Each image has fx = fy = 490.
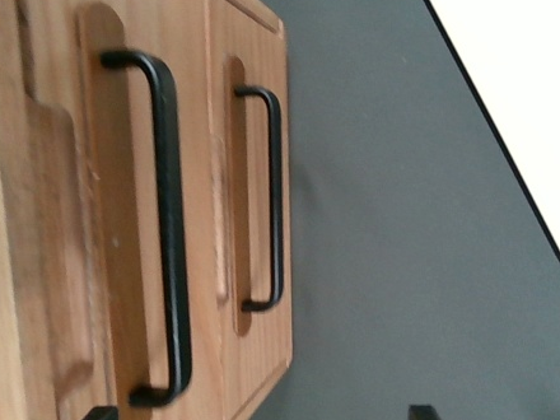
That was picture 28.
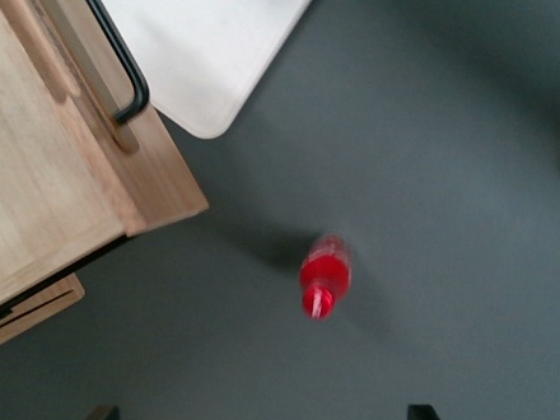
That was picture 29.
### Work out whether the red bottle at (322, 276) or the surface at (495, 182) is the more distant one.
The surface at (495, 182)

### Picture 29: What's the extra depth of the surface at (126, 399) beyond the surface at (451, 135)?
12 centimetres

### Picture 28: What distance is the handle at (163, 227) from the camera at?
23 centimetres

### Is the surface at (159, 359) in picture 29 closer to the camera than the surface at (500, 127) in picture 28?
No

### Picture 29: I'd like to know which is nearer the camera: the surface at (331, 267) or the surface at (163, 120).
The surface at (331, 267)

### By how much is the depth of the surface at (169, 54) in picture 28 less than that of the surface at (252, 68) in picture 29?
30 centimetres

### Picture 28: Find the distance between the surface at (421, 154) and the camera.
45 centimetres

